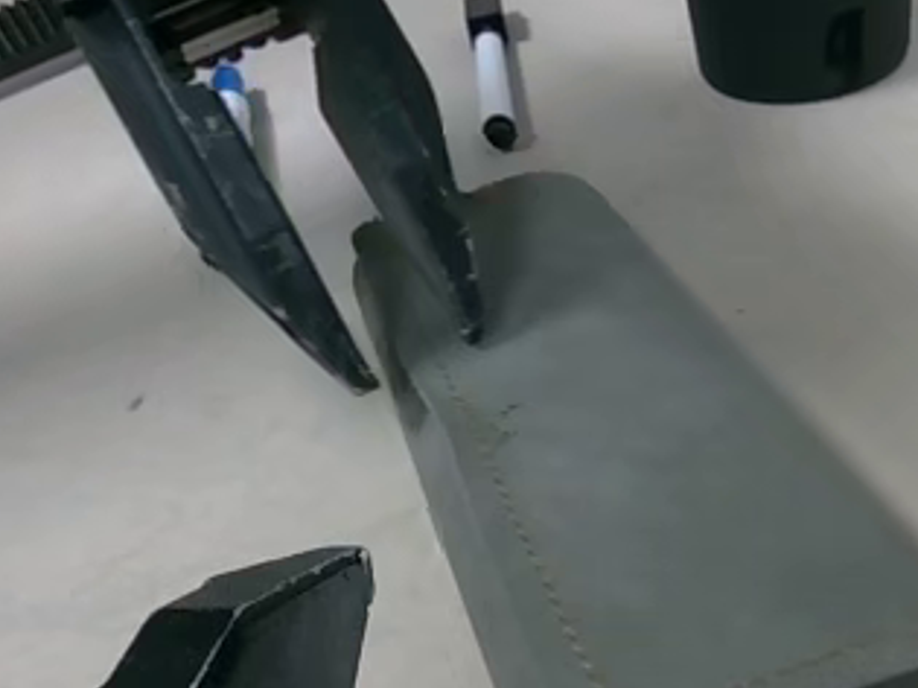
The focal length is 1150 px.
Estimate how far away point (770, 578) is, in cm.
13.6
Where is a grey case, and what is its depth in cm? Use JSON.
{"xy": [660, 549], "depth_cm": 14.2}
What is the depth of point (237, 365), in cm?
24.0
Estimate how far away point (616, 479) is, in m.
0.154
